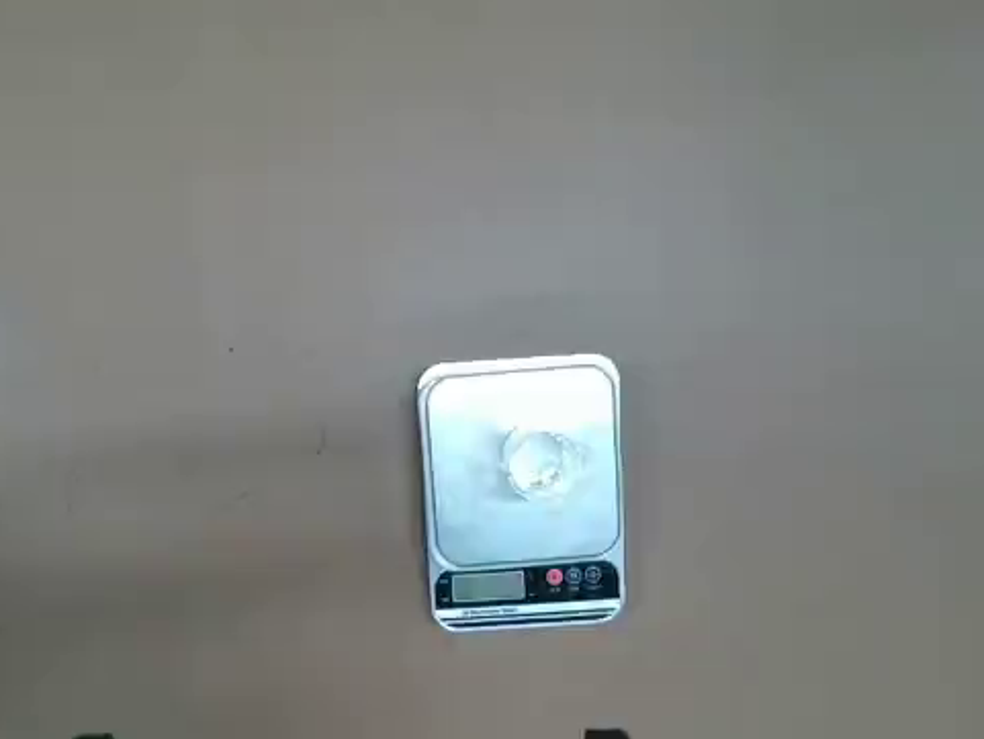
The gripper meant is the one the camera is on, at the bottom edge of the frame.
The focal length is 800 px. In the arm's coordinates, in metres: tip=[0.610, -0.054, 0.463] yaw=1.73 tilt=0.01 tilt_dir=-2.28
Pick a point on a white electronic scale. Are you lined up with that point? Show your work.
White electronic scale: at (518, 576)
Going straight down, the gripper lands at: (395, 465)
Offset right in the image ≈ 0.091 m
Offset up in the image ≈ -0.081 m
Image right, in the arm's axes = (cos(yaw), sin(yaw)) = (cos(1.73), sin(1.73)) = (-0.159, 0.987)
Image up, in the arm's axes = (-sin(yaw), cos(yaw)) = (-0.987, -0.159)
Move = offset right × image right + offset up × image up = 0.091 × (-0.159, 0.987) + (-0.081) × (-0.987, -0.159) = (0.065, 0.103) m
New position = tip + move = (0.610, -0.054) + (0.065, 0.103) = (0.675, 0.049) m
Distance to move = √(0.065² + 0.103²) = 0.122 m
Lined up (within 0.02 m)? 0.122 ≥ 0.02, so no
